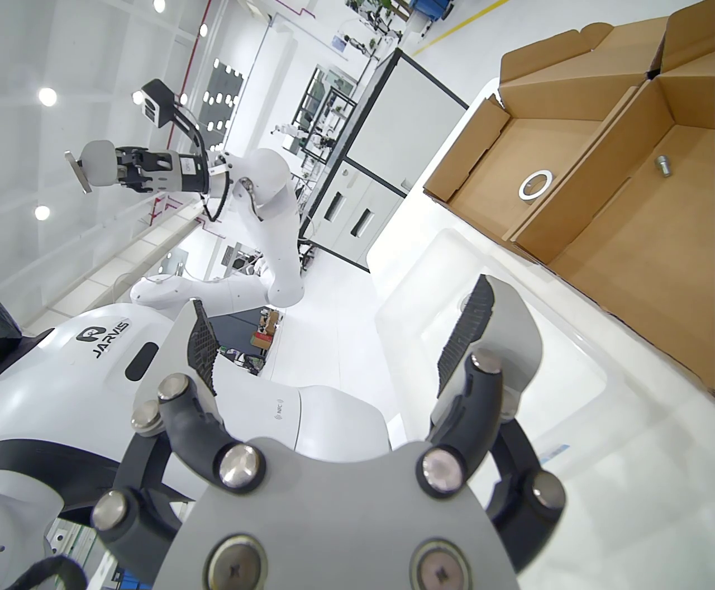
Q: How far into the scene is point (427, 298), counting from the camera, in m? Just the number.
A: 0.46
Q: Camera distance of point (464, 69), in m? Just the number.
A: 2.52
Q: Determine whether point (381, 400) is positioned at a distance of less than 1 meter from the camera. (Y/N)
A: N
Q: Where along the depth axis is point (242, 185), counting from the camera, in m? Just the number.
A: 0.45
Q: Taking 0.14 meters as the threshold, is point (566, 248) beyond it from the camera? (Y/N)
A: Y
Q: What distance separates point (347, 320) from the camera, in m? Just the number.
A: 2.89
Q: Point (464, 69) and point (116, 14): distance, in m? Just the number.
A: 4.80
